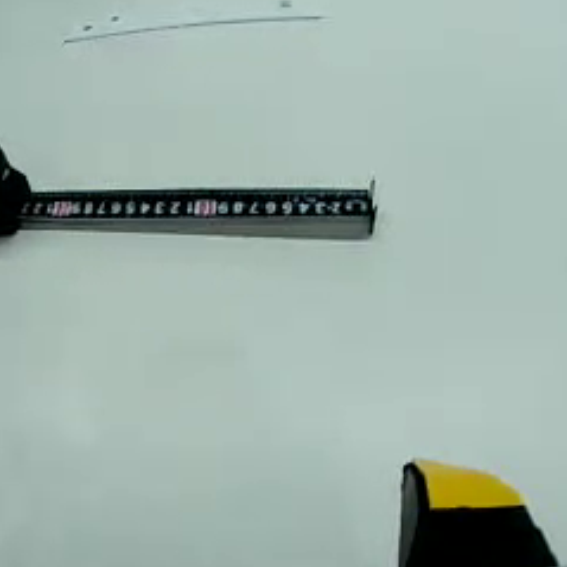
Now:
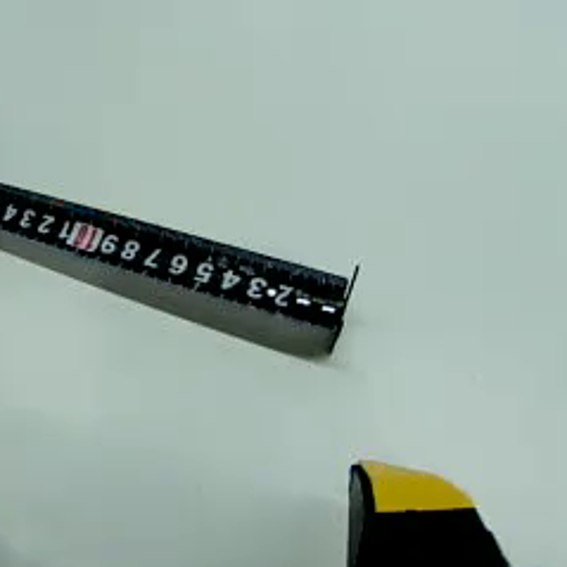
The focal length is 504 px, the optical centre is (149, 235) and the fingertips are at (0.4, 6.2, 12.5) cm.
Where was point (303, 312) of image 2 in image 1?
[350, 212]
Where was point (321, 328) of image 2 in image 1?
[363, 217]
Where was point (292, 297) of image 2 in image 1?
[342, 207]
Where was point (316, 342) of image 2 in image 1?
[361, 229]
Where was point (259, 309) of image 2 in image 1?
[323, 219]
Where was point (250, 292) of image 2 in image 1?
[317, 211]
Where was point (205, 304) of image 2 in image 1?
[286, 228]
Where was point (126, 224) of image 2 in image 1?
[230, 193]
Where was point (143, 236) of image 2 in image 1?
[243, 197]
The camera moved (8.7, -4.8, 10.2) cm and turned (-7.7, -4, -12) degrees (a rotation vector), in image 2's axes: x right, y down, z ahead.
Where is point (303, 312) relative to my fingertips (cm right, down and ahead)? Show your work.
In image 1: (350, 212)
Lens distortion: large, but it mostly cancels out here
Corrected for the turn = (350, 212) rotated by (7.7, 4, 12) degrees = (402, 190)
Parallax in y = 190 - 312 = -122 px
Pixels from centre = 190 - 235 = -45 px
Depth = (focal length * move down - pixels from centre * move ahead) / parallax = (504 * (-4.8) - (-45) * 10.2) / (-122) = (-2419.2 - (-459)) / (-122) = -1960.2 / (-122) = 16.1 cm
Right of the camera ≈ 5.1 cm
Down from the camera ≈ 2.6 cm
From the fingertips = (right, down, depth) - fingertips = (5.1, 2.6, 16.1) - (0.4, 6.2, 12.5) = (4.7, -3.6, 3.6) cm
Between the fingers? no
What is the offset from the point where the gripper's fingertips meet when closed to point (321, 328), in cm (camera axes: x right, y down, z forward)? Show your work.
In image 1: (363, 217)
Lens distortion: large, but it mostly cancels out here
Corrected for the turn = (363, 217) rotated by (7.7, 4, 12) degrees = (414, 198)
Parallax in y = 198 - 328 = -130 px
Pixels from centre = 198 - 235 = -37 px
Depth = (focal length * move down - pixels from centre * move ahead) / parallax = (504 * (-4.8) - (-37) * 10.2) / (-130) = (-2419.2 - (-377.4)) / (-130) = -2041.8 / (-130) = 15.7 cm
Right of the camera ≈ 5.7 cm
Down from the camera ≈ 3.1 cm
From the fingertips = (right, down, depth) - fingertips = (5.7, 3.1, 15.7) - (0.4, 6.2, 12.5) = (5.3, -3.1, 3.2) cm
Between the fingers? no
